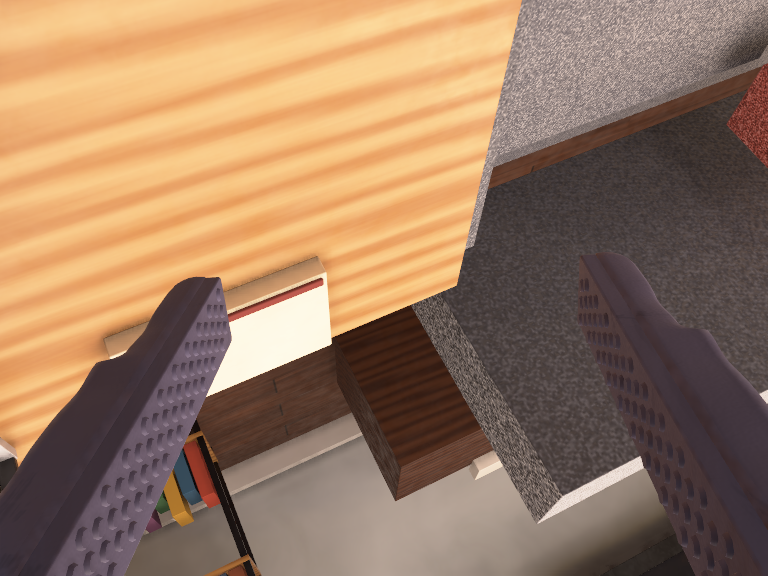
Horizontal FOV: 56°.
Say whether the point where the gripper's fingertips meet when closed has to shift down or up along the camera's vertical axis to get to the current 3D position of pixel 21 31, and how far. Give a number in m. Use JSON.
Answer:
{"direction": "up", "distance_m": 0.159}

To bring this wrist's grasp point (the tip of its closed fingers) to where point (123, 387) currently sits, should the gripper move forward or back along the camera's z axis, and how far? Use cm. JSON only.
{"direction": "back", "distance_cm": 4.5}

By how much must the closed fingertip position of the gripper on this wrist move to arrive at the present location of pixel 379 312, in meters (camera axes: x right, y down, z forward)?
(-0.010, 0.031, 0.825)

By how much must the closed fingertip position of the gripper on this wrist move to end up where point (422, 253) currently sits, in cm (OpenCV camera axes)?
(4.5, -4.6, 74.3)

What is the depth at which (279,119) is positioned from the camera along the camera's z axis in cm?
60.5

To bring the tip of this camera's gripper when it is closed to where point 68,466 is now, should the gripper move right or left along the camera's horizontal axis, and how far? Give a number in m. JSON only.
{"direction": "left", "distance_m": 0.049}

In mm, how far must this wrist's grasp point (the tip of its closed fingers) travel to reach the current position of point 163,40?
398

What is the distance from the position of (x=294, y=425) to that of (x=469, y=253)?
2146mm

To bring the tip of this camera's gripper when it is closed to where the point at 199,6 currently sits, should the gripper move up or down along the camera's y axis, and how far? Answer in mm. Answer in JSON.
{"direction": "up", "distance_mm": 190}

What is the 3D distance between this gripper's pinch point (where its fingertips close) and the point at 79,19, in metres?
0.39

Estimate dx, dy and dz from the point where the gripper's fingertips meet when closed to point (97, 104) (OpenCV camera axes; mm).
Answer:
(-205, -132, 343)

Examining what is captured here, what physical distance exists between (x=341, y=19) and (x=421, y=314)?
983mm

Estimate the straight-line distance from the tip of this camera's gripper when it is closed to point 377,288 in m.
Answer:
0.77

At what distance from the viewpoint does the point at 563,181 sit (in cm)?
146.7

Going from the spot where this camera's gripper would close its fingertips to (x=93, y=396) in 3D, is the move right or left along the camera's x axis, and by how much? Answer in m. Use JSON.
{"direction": "left", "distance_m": 0.052}

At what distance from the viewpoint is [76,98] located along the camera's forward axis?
50.0cm

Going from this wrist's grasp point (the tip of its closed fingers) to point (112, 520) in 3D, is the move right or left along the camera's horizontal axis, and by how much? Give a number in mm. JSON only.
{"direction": "left", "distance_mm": 42}

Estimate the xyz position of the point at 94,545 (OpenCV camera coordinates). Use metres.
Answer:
(-0.039, 0.035, 0.099)

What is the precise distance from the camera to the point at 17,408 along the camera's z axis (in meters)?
0.78

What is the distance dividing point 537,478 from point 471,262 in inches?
15.95
